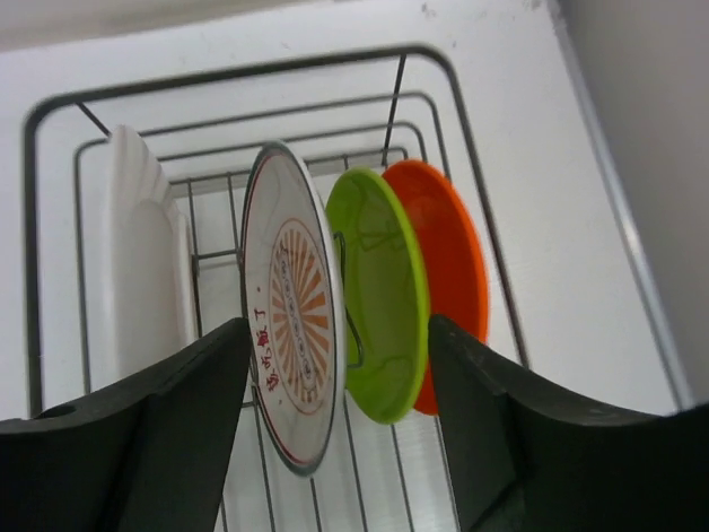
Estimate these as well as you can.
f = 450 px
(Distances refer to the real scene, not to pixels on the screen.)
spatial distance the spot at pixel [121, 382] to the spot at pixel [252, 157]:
0.298 meters
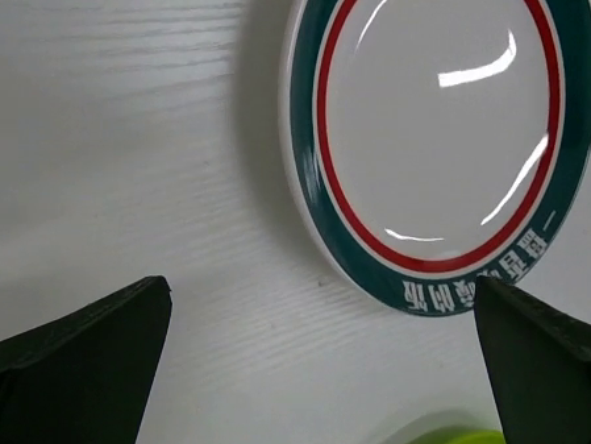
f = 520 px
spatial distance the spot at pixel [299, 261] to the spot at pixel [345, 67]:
0.086 meters
